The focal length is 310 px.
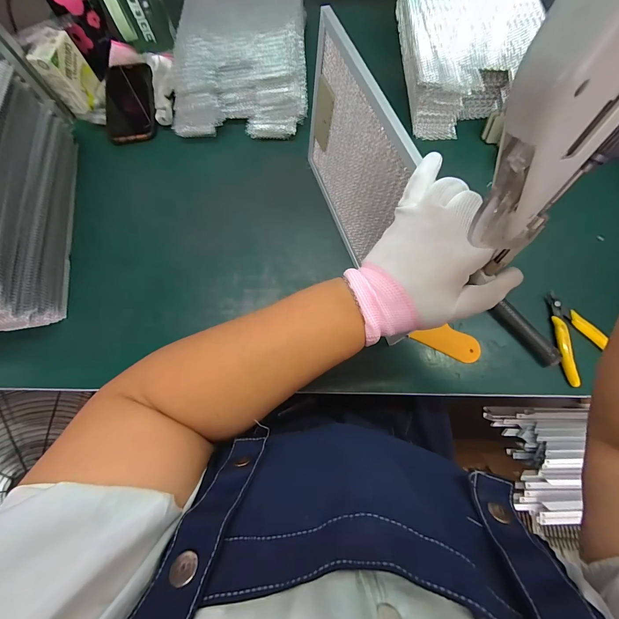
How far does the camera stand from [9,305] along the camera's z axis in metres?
0.384

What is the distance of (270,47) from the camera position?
1.580ft

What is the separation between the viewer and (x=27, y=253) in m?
0.421

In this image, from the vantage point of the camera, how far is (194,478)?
218mm

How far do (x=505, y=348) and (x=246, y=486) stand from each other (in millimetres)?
380

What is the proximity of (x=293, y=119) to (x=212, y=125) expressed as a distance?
0.454 feet

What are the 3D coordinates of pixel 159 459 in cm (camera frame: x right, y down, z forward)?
(-10.1, 10.2, 20.7)

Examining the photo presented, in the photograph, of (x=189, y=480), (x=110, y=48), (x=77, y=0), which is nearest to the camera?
(x=189, y=480)

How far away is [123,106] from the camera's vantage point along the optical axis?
0.648m

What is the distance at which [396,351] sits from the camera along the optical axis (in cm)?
42.3

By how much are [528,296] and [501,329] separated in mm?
78

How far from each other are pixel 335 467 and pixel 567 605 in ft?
0.423

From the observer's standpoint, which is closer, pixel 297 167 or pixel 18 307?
pixel 18 307

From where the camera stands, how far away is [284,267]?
468 millimetres

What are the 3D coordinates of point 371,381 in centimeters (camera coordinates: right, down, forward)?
(8.6, 10.0, 42.6)

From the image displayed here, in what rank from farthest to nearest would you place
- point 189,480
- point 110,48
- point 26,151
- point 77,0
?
point 110,48, point 77,0, point 26,151, point 189,480

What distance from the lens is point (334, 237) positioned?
0.483m

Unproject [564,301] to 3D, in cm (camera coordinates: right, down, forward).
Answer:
(35.0, -1.1, 41.9)

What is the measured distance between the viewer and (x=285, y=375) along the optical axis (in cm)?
23.5

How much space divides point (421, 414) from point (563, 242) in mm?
307

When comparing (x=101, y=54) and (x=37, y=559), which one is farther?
(x=101, y=54)

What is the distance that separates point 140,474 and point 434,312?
233 millimetres
